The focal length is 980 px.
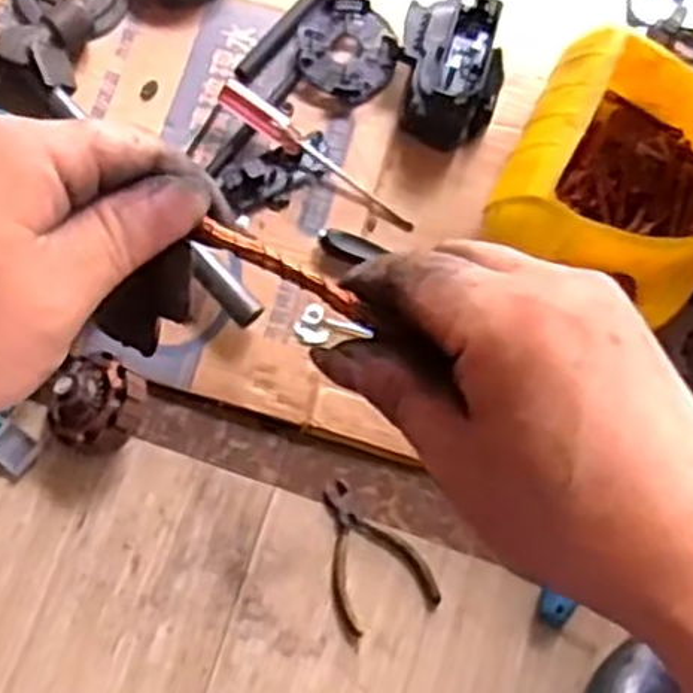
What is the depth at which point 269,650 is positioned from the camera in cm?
76.1

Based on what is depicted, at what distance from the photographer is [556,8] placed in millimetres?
941

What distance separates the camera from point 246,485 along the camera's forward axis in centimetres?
79.0

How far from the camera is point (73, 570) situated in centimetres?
75.5

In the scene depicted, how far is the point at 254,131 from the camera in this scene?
85.2 cm

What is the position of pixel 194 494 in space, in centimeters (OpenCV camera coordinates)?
(-12.4, 12.0, 78.5)

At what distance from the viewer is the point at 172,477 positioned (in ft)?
2.579

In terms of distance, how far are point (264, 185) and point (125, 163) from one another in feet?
1.858

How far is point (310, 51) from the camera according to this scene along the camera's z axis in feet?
2.861

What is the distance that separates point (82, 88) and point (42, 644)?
474mm

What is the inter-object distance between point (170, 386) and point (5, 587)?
0.675ft

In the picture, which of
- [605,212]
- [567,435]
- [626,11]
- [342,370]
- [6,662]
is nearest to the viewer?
[567,435]

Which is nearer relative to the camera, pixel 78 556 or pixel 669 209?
pixel 78 556

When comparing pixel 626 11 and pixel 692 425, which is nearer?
pixel 692 425

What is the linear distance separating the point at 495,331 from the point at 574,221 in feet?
1.728

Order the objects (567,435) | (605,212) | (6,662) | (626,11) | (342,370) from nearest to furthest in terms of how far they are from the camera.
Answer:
(567,435) → (342,370) → (6,662) → (605,212) → (626,11)

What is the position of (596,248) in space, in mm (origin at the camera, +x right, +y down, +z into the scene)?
(192, -76, 788)

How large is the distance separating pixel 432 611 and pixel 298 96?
0.455 metres

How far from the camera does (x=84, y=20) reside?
0.840m

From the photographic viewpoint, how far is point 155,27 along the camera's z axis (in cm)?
88.8

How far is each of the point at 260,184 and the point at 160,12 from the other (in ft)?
0.676

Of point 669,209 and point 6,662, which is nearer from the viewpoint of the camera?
point 6,662

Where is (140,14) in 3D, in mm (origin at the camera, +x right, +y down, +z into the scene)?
(-190, -307, 888)
